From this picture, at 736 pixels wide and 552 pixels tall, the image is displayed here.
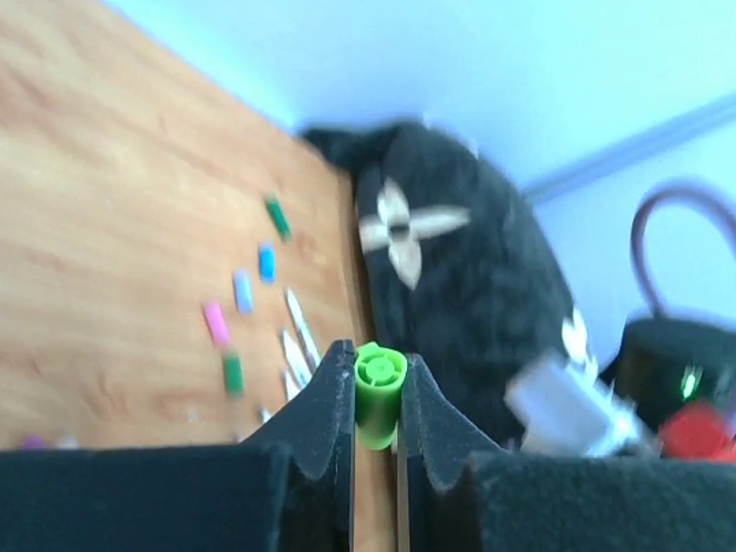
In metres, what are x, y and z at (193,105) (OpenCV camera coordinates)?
(-0.168, -0.163, 0.521)

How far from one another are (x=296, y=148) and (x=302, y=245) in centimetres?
14.1

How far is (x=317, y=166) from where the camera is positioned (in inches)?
26.98

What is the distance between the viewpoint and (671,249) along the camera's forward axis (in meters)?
0.772

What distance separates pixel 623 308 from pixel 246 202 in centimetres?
57.7

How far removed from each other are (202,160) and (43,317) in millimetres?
227

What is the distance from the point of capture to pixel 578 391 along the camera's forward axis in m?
0.184

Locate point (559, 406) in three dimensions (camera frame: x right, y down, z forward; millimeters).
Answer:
(68, 46, 186)

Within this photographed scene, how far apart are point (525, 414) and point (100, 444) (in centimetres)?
25.9

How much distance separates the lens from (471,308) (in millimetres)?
569

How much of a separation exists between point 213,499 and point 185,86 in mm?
551

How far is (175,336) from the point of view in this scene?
39.7 centimetres

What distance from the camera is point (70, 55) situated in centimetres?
41.9

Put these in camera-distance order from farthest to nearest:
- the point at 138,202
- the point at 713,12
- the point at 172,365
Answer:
1. the point at 713,12
2. the point at 138,202
3. the point at 172,365

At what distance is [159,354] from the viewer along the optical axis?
380 millimetres

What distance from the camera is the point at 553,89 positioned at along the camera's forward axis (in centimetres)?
70.7

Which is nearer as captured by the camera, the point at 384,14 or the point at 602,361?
the point at 384,14

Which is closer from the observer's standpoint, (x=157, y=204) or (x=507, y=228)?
(x=157, y=204)

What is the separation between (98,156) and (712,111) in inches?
32.07

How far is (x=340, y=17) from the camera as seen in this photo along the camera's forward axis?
55.6cm

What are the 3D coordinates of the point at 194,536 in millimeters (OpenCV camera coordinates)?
(-11, 16, 32)

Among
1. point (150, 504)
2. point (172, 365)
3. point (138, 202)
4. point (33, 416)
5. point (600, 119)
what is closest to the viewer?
point (150, 504)

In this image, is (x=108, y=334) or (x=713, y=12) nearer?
(x=108, y=334)
